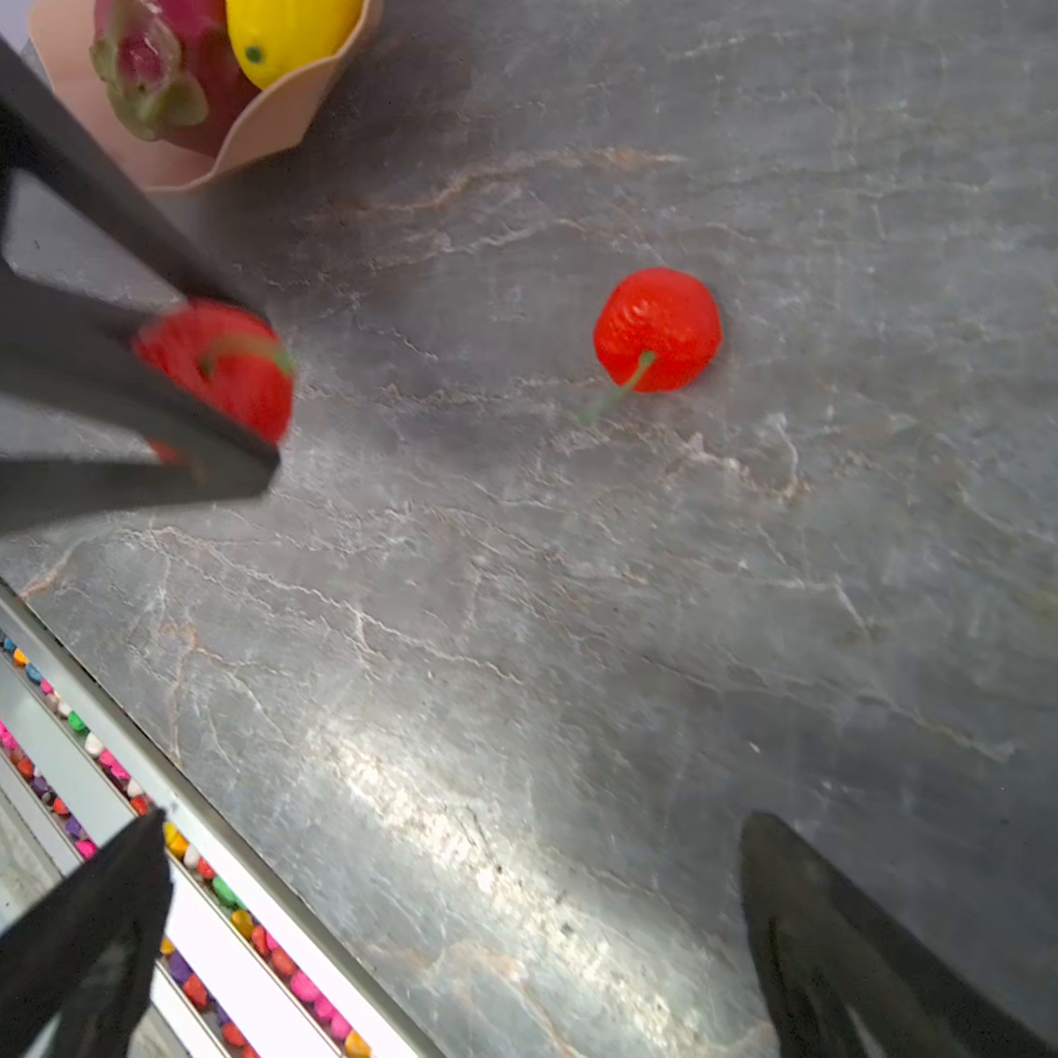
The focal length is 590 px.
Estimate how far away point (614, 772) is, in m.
0.184
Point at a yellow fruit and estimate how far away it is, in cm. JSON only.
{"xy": [287, 34], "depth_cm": 24.5}
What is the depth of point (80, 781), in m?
0.268
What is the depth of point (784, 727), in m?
0.171
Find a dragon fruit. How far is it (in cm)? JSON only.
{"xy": [164, 60], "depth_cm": 27.3}
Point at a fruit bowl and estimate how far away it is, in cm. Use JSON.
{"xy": [270, 126], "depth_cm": 26.0}
